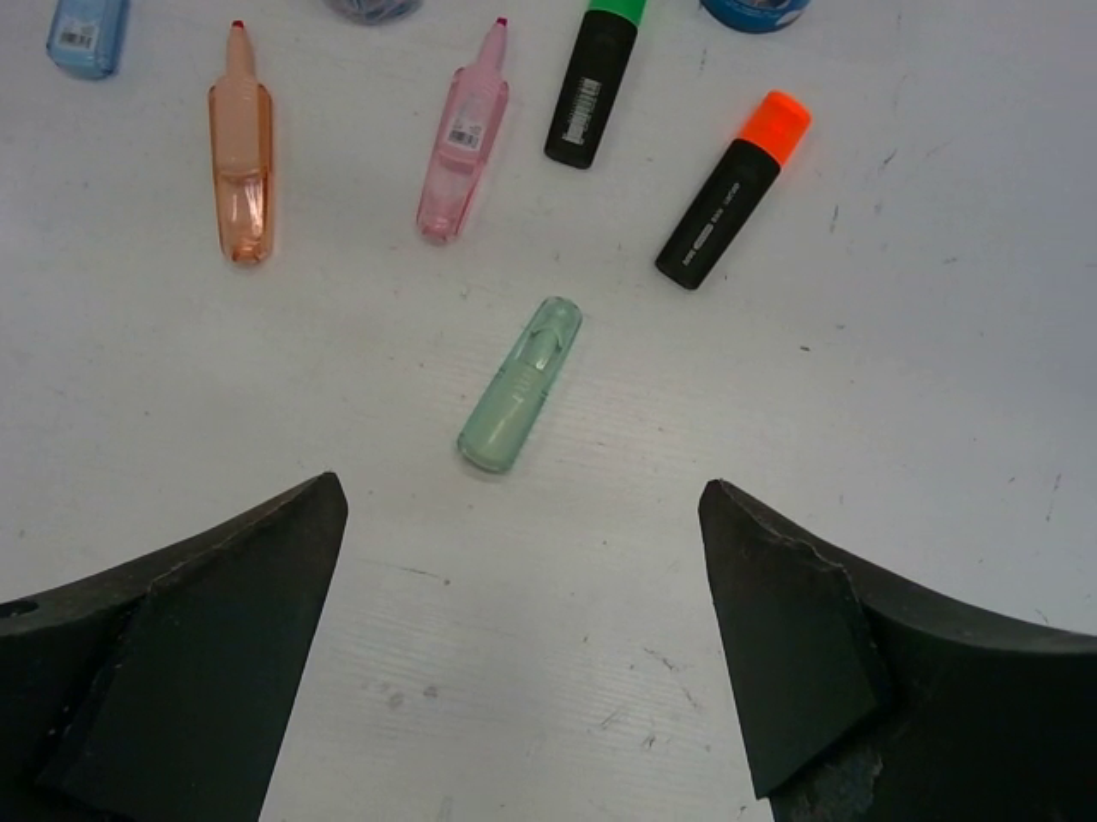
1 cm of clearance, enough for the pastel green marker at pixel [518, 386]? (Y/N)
N

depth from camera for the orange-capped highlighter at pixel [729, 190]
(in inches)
about 12.4 in

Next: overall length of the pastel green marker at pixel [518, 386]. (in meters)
about 0.085 m

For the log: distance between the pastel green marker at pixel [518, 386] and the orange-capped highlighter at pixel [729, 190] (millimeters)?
about 136 mm

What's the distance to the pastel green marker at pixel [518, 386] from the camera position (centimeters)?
about 29.8 cm

